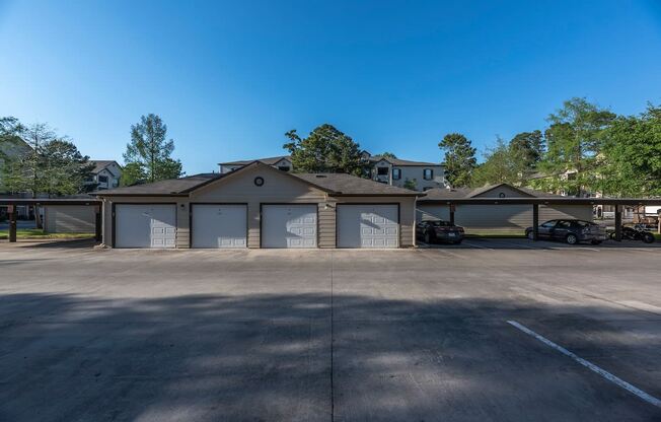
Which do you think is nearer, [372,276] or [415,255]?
[372,276]

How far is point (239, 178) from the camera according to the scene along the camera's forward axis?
651 inches

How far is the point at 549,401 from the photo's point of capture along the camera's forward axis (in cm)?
317

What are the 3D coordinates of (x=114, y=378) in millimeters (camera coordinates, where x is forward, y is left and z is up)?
(3602, 2431, -1884)

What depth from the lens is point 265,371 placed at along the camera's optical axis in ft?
12.3

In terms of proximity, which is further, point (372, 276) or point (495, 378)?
point (372, 276)

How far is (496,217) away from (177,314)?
1118 inches

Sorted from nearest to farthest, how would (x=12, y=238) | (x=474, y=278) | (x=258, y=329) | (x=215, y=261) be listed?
(x=258, y=329) → (x=474, y=278) → (x=215, y=261) → (x=12, y=238)

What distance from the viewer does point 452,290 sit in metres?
7.65

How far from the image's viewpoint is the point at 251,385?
344 centimetres

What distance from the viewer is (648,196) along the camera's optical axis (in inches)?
798

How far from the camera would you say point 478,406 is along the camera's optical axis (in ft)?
10.1

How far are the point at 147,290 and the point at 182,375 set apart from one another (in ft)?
15.5

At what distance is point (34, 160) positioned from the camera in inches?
1014

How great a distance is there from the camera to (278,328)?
514 centimetres

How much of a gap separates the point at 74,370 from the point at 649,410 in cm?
607

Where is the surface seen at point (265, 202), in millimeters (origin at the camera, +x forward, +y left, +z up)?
(16438, 3351, 442)

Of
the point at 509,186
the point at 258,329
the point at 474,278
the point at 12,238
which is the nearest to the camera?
the point at 258,329

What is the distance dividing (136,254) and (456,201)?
1705 cm

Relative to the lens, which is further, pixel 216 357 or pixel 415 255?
pixel 415 255

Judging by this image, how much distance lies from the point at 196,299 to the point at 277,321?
2349 mm

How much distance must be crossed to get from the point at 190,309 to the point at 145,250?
11.6 m

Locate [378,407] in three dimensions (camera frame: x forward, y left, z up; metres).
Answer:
(3.06, -0.46, -1.87)
